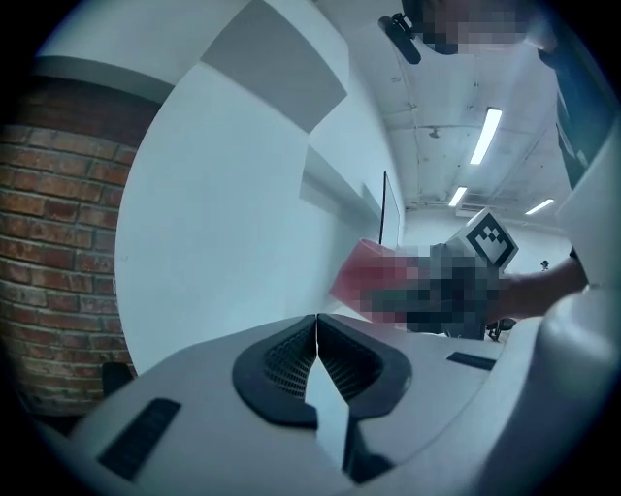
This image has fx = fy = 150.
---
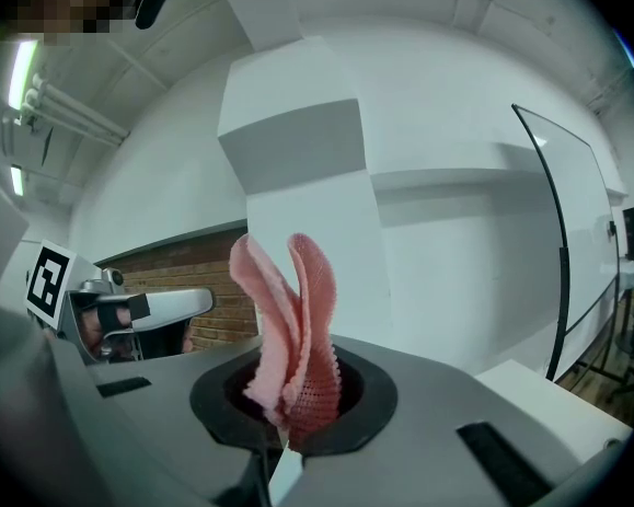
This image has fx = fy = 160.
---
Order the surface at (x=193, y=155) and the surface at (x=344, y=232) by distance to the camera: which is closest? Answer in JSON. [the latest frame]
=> {"estimate": "surface at (x=344, y=232)"}
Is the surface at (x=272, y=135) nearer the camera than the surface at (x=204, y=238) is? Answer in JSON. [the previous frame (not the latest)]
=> {"estimate": false}
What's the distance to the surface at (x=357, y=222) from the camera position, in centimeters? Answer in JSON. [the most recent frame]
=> {"estimate_cm": 46.5}
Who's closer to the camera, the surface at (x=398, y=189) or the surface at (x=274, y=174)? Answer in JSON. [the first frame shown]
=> {"estimate": "surface at (x=274, y=174)"}
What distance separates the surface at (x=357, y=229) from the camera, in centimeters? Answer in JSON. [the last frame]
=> {"estimate_cm": 46.4}
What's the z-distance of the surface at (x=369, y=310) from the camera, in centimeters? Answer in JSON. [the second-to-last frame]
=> {"estimate_cm": 16.9}
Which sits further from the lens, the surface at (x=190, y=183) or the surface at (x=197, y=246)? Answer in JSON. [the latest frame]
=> {"estimate": "surface at (x=197, y=246)"}
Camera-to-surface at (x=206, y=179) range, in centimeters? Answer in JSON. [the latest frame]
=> {"estimate_cm": 61.6}
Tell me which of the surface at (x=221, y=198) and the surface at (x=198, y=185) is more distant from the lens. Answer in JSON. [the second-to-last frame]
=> {"estimate": "surface at (x=221, y=198)"}
